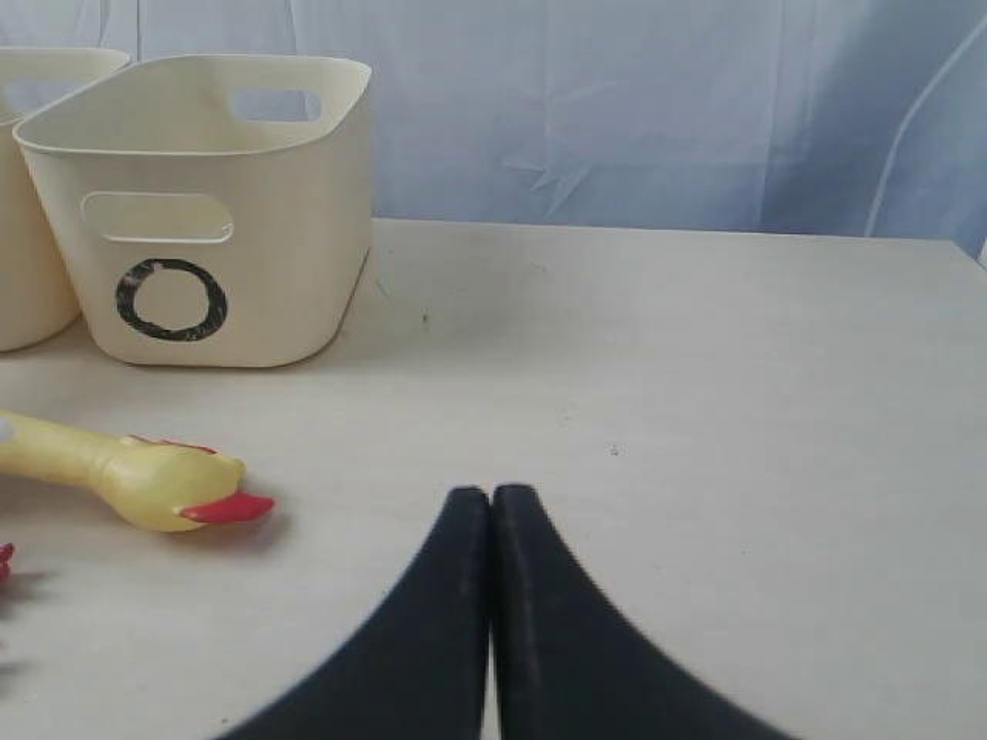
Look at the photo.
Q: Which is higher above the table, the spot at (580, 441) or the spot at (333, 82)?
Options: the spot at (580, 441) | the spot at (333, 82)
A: the spot at (333, 82)
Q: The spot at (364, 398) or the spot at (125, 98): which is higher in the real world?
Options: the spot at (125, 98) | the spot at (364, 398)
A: the spot at (125, 98)
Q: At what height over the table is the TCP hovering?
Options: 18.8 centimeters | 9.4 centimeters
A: 18.8 centimeters
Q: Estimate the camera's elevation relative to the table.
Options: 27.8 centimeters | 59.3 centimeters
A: 27.8 centimeters
